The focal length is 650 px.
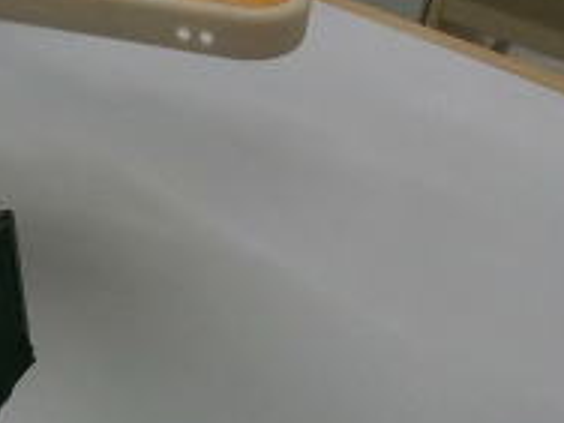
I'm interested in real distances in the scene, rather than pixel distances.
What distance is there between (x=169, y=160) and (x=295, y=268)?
0.267 feet

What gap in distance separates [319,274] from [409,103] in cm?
16.7

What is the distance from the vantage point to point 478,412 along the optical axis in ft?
0.642

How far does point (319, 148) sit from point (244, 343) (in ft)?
0.434

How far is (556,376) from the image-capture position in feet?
0.697

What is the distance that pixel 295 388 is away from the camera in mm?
191

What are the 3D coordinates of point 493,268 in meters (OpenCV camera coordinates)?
(0.082, 0.022, 0.255)

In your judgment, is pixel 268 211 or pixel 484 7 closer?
pixel 268 211

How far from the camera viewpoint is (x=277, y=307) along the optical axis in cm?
21.8

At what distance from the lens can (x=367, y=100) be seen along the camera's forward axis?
14.30 inches

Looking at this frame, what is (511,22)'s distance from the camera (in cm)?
146.0

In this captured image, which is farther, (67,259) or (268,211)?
(268,211)

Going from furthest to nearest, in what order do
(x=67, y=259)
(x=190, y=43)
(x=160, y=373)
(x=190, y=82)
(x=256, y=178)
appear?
(x=190, y=82) → (x=256, y=178) → (x=67, y=259) → (x=160, y=373) → (x=190, y=43)

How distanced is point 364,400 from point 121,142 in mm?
159

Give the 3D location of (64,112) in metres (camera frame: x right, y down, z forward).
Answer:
(-0.101, -0.046, 0.299)

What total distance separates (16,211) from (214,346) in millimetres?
94

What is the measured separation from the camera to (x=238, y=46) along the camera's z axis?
0.140 meters

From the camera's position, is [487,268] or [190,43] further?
[487,268]

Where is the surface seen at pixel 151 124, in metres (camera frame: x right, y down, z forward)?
(-0.061, -0.041, 0.304)

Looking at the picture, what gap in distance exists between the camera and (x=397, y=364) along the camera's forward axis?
0.206 meters

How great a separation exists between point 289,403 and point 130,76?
216 mm

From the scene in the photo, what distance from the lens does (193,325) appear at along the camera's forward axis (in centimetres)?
20.5

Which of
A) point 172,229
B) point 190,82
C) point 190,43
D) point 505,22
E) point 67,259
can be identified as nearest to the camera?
point 190,43
